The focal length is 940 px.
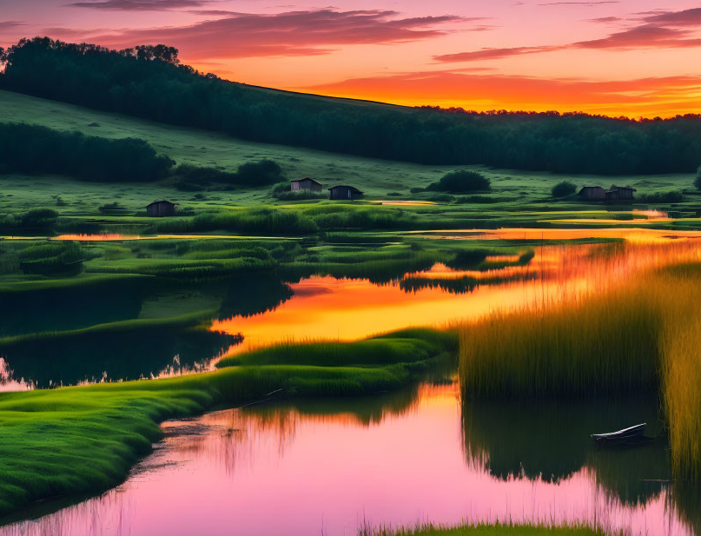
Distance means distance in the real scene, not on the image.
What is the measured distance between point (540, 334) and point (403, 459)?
566 centimetres

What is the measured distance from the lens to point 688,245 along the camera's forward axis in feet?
175

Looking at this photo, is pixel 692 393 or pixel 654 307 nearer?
pixel 692 393

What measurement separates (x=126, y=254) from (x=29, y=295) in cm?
1717

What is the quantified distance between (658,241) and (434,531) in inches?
2097

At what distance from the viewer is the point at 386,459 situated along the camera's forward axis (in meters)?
17.6

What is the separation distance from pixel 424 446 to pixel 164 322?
66.5 feet

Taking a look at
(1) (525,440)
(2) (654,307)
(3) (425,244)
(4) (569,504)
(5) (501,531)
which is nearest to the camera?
(5) (501,531)

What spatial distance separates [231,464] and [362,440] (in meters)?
2.99

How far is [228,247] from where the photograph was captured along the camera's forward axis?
6519 cm

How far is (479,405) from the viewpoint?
21.0 meters

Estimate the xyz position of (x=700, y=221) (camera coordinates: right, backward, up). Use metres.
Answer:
(29.86, -78.61, 4.01)

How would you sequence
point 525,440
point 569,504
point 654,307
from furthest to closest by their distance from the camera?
point 654,307, point 525,440, point 569,504

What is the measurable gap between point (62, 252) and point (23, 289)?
12.6 m

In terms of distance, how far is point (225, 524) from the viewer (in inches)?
566

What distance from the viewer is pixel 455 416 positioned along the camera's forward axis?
2043 centimetres

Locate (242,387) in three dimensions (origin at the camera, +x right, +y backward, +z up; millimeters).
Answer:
(-2622, -22904, -2928)

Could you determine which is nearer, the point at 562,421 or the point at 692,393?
the point at 692,393

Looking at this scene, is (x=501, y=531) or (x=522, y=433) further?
(x=522, y=433)

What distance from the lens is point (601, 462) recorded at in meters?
16.9

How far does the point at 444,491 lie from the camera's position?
626 inches

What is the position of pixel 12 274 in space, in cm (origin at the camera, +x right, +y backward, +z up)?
(-1861, -5252, -40)

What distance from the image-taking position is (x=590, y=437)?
725 inches
